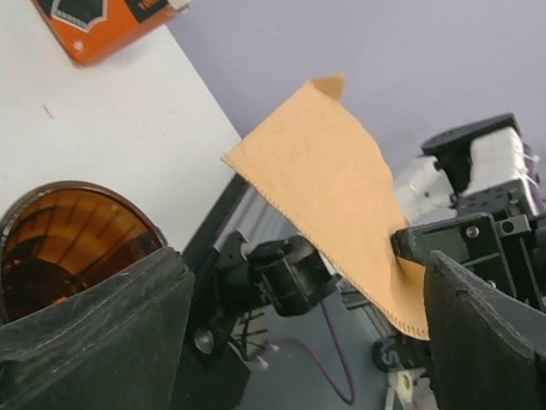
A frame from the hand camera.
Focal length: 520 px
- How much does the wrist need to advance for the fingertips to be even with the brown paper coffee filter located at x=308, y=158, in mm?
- 63 mm
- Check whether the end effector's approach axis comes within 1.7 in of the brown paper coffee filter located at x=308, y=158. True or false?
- true
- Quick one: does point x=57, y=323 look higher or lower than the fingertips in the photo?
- lower
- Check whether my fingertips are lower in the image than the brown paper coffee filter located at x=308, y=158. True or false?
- true
